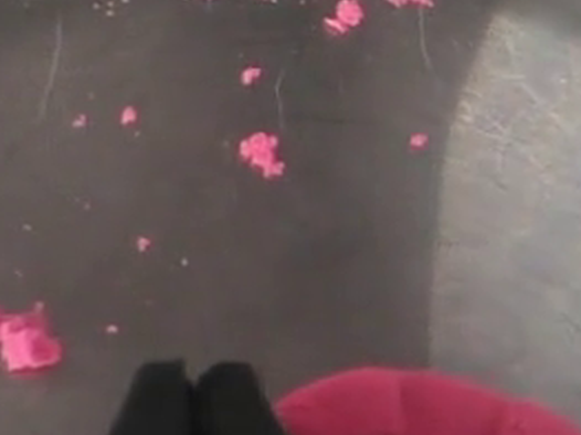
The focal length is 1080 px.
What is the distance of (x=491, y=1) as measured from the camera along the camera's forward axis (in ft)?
0.720

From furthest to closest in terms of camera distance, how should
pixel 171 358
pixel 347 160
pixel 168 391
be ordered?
pixel 347 160, pixel 171 358, pixel 168 391

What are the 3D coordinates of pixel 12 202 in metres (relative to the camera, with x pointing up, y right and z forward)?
(0.002, -0.045, 0.173)

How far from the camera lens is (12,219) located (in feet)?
0.563

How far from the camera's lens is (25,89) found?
0.182 meters

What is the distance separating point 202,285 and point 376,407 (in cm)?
4.8

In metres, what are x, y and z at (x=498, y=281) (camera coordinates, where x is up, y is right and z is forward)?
(-0.011, 0.035, 0.191)

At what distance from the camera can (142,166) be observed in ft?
0.600

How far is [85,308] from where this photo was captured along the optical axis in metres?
0.169

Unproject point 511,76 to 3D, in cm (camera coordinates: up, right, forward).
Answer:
(2.7, 4.2, 21.3)

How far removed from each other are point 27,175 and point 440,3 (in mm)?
91

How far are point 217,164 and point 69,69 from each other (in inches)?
1.22

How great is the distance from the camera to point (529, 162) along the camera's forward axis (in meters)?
0.205

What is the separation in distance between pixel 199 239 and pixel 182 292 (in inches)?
0.40

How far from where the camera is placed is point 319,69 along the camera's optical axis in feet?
0.664

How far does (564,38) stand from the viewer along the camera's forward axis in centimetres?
22.0

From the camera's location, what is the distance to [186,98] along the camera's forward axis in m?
0.191

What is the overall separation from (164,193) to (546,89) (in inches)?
3.13

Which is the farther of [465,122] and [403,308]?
[465,122]

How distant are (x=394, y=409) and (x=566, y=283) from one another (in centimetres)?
6.8

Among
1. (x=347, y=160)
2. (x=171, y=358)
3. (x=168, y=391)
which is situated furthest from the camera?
(x=347, y=160)

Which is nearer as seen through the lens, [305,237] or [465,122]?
[305,237]

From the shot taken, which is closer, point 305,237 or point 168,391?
point 168,391
